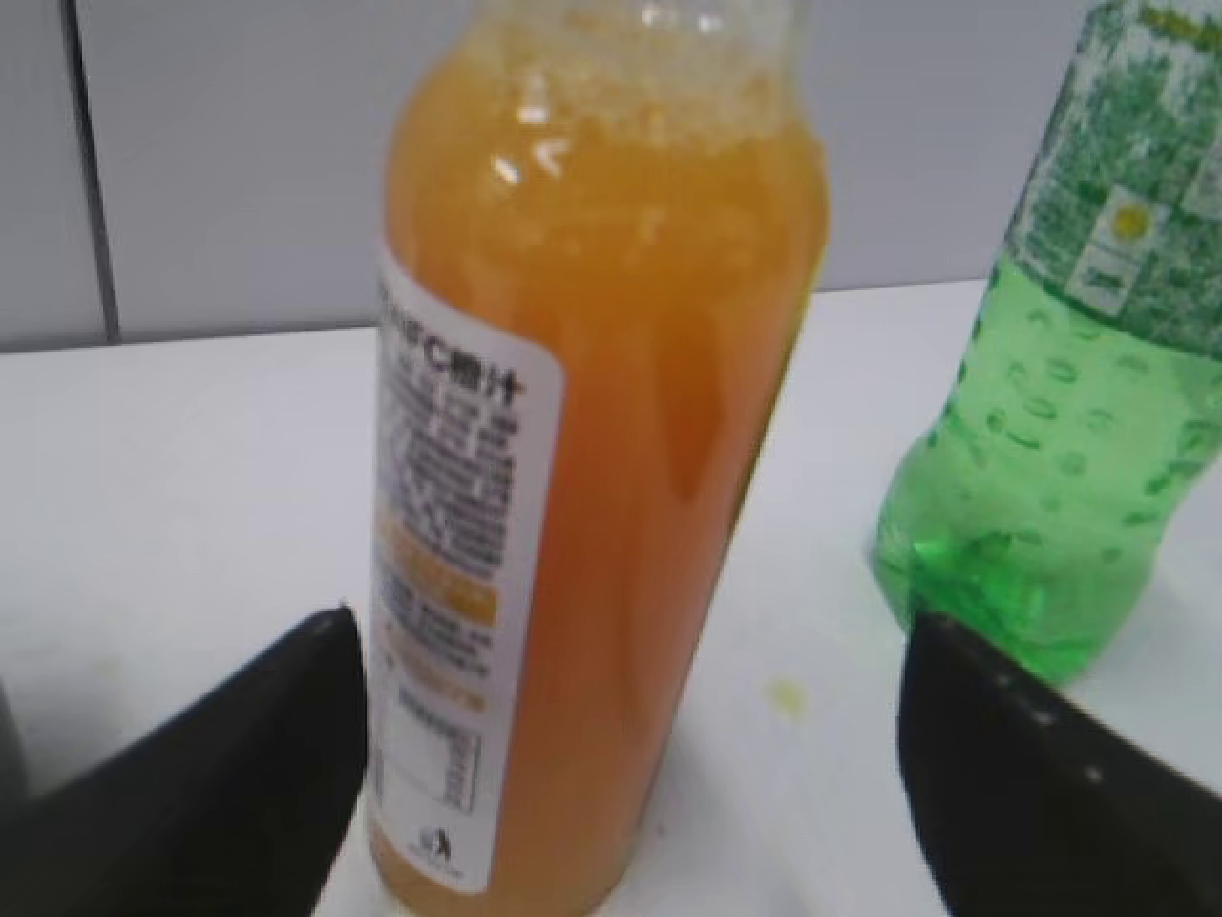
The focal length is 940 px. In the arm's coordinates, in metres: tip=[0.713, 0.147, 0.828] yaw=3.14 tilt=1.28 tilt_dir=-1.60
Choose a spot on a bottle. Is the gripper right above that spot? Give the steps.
Bottle: pixel (594, 440)
Spot straight below the gripper: (595, 884)
Gap right in the image ≈ -0.009 m
Gap up in the image ≈ 0.006 m
Image right, in the arm's axes = (cos(yaw), sin(yaw)) = (cos(3.14), sin(3.14)) = (-1.000, 0.002)
Image up, in the arm's axes = (-sin(yaw), cos(yaw)) = (-0.002, -1.000)
Move = gap right × image right + gap up × image up = -0.009 × (-1.000, 0.002) + 0.006 × (-0.002, -1.000) = (0.009, -0.006) m
New position = tip + move = (0.713, 0.147) + (0.009, -0.006) = (0.722, 0.141) m
Distance to move = √(0.009² + (-0.006)²) = 0.011 m
Lined up (within 0.02 m)? 0.011 < 0.02, so yes
